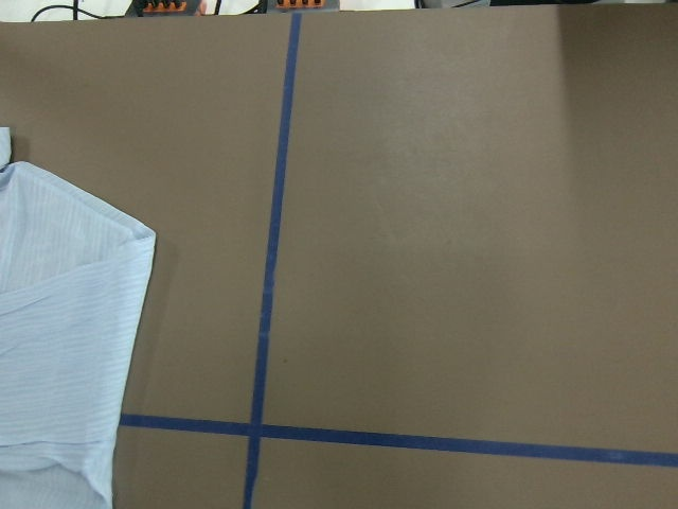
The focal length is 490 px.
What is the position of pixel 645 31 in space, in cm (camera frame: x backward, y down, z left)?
(-44.7, -20.3, -28.0)

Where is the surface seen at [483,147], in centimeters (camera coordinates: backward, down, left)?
(-43.9, -9.4, -12.8)

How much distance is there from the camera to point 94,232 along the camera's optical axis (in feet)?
1.52

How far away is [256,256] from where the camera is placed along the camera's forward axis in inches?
17.30

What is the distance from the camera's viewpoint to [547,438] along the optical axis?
0.38 meters

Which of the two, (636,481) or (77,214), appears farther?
(77,214)

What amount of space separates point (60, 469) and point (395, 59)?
468 millimetres

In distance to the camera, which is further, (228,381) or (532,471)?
(228,381)

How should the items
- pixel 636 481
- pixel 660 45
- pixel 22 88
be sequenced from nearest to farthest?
1. pixel 636 481
2. pixel 660 45
3. pixel 22 88

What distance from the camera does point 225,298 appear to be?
434mm

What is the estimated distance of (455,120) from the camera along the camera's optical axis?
0.45 metres

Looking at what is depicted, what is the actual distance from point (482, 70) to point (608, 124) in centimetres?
12.1

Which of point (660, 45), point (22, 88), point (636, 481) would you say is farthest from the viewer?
point (22, 88)

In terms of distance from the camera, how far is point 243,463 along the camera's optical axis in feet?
1.30

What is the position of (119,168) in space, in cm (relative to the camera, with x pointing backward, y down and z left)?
(-47.7, -8.3, 21.5)

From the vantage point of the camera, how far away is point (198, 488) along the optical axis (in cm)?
39.7

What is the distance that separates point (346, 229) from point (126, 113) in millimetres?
256

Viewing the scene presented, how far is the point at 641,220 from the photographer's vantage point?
40.8 centimetres

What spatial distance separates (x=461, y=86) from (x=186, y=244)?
0.29 m

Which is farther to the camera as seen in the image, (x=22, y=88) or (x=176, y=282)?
(x=22, y=88)

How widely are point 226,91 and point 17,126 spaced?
223 millimetres

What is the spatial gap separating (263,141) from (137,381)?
244mm

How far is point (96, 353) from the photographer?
0.43 metres
